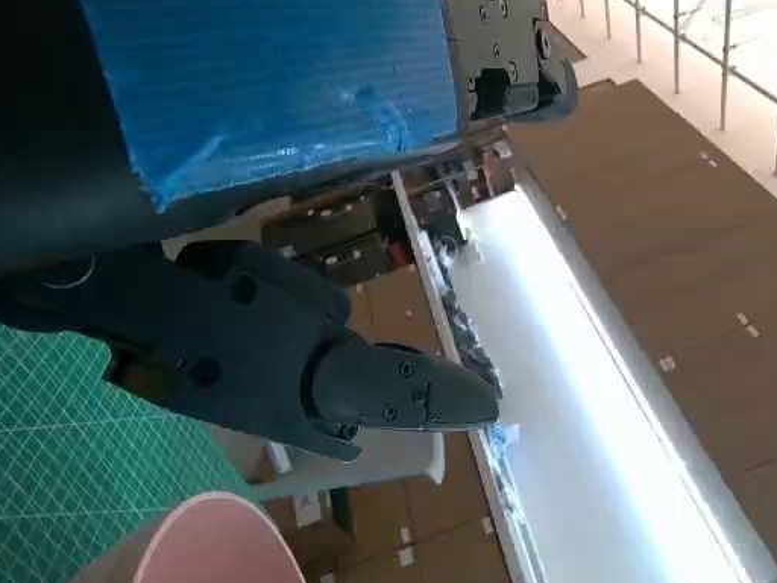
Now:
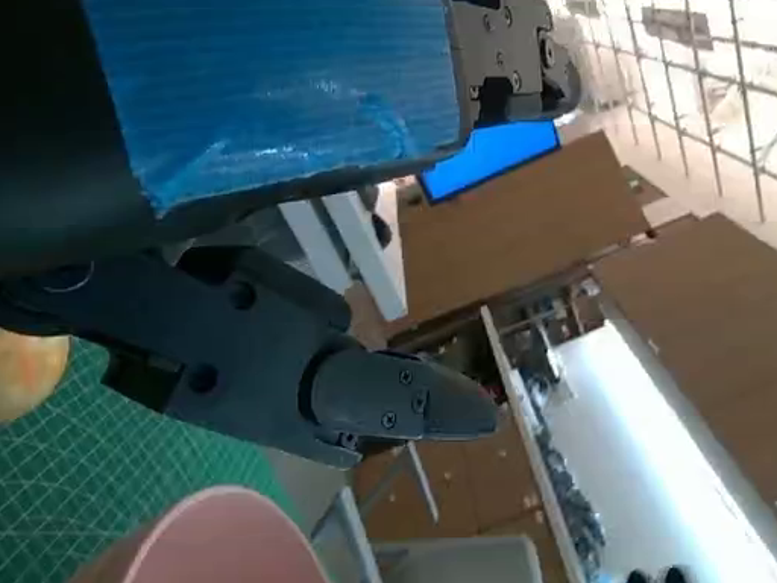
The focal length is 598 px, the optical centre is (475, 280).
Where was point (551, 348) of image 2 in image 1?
[460, 210]
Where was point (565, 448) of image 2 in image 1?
[469, 309]
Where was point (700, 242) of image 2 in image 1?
[616, 111]
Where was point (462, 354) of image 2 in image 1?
[369, 211]
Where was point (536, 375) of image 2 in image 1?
[444, 237]
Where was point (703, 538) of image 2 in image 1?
[591, 391]
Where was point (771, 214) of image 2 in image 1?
[686, 85]
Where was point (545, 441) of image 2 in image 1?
[450, 301]
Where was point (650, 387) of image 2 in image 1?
[554, 252]
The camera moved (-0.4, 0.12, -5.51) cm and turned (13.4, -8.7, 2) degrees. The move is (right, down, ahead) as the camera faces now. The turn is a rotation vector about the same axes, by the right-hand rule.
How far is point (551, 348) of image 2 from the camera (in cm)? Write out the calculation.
In image 1: (460, 210)
Lens distortion: small
Corrected for the turn = (460, 210) rotated by (-13.4, 8.7, -2) degrees = (552, 350)
Disparity in y = 350 − 348 = 2 px, too small to triangulate
Depth by eye ≈ 356.8 cm
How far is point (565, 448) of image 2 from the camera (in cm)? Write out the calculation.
In image 1: (469, 309)
Lens distortion: small
Corrected for the turn = (469, 309) rotated by (-13.4, 8.7, -2) degrees = (566, 453)
Disparity in y = 453 − 448 = 5 px, too small to triangulate
Depth by eye ≈ 295.5 cm
